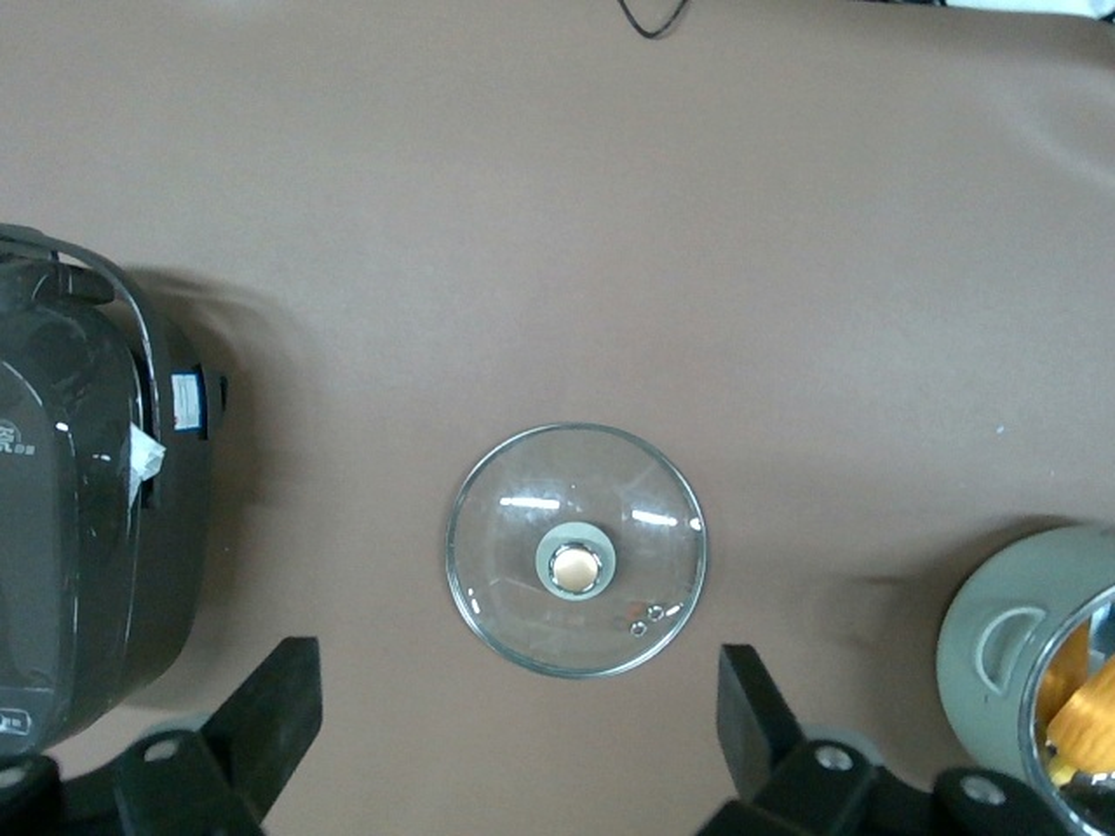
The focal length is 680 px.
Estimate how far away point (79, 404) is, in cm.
46.1
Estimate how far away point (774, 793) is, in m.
0.096
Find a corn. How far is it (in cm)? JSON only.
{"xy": [1089, 706], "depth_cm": 54.9}
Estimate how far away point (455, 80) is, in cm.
60.3
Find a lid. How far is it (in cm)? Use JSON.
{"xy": [575, 549], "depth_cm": 57.5}
